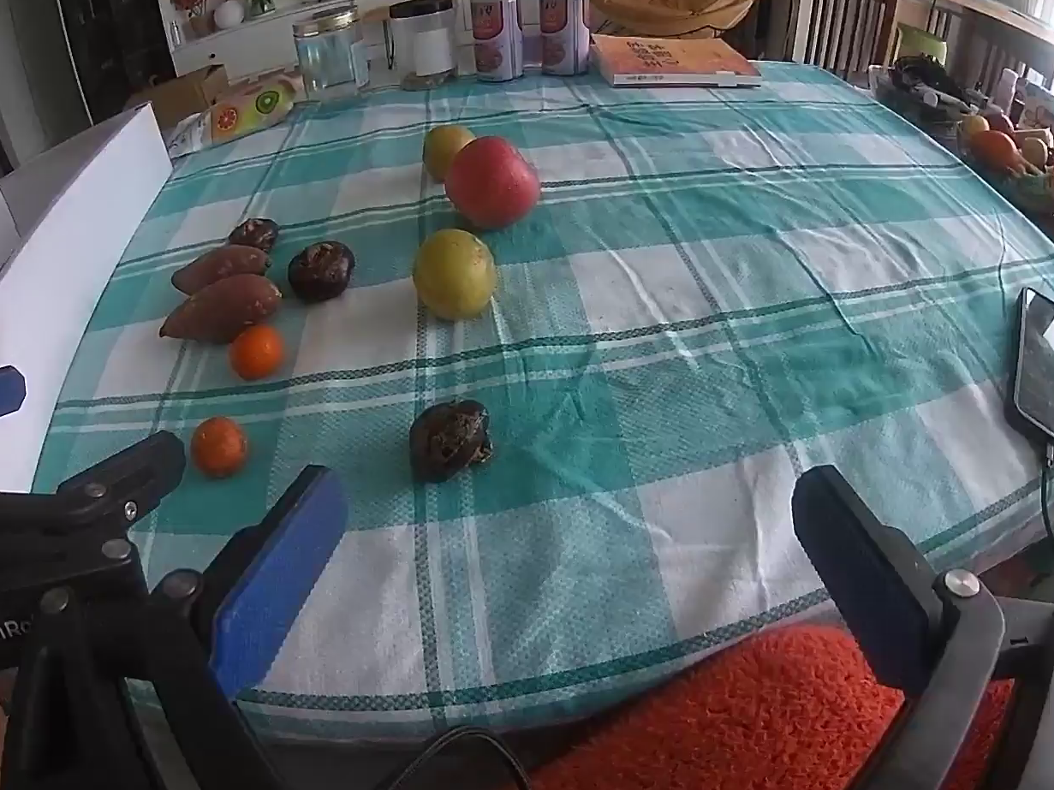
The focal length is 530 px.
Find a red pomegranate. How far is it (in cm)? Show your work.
Pixel: (490, 182)
Edges: (462, 149), (521, 218)
Size in pixels = √((521 − 462)² + (218 − 149)²) = 91 px
Actual size ≈ 6.4 cm
Depth = focal length × actual size / size in pixels = 530 × 6.4 / 91 = 37.3 cm
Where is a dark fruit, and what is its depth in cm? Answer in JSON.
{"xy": [318, 275], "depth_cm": 31.3}
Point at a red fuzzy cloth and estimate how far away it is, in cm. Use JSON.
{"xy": [752, 742], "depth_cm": 11.6}
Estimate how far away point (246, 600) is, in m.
0.063
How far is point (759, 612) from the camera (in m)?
0.181
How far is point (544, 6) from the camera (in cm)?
58.4
